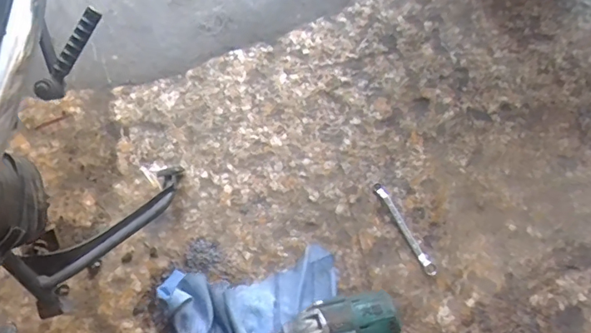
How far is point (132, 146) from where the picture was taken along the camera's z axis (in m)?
0.693

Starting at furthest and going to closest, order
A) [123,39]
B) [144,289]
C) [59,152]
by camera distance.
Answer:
1. [123,39]
2. [59,152]
3. [144,289]

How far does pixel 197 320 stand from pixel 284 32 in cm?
44.9

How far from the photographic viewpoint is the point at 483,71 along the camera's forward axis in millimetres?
770

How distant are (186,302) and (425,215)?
1.067ft

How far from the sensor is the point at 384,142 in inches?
27.91

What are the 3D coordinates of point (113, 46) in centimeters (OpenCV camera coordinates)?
(-27.5, -18.2, 75.8)

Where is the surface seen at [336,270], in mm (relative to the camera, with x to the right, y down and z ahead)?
(52, 130, 628)

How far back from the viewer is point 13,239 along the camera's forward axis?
392 millimetres

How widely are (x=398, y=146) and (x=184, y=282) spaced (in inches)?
13.54

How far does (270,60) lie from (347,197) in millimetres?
246

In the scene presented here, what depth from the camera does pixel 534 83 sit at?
0.758m

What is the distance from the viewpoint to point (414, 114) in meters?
0.734

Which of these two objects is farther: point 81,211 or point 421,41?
point 421,41

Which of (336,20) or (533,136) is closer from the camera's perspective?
(533,136)

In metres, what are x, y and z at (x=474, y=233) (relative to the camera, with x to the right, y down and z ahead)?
(0.235, 0.088, 0.656)

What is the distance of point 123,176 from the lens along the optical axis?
2.215 ft

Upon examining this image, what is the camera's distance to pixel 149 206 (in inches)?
24.51

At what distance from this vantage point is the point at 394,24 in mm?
805

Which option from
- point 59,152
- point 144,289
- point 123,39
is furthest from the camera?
point 123,39

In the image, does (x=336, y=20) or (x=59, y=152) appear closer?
(x=59, y=152)

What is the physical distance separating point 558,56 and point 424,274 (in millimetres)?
427

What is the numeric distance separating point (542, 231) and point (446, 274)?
0.481 feet
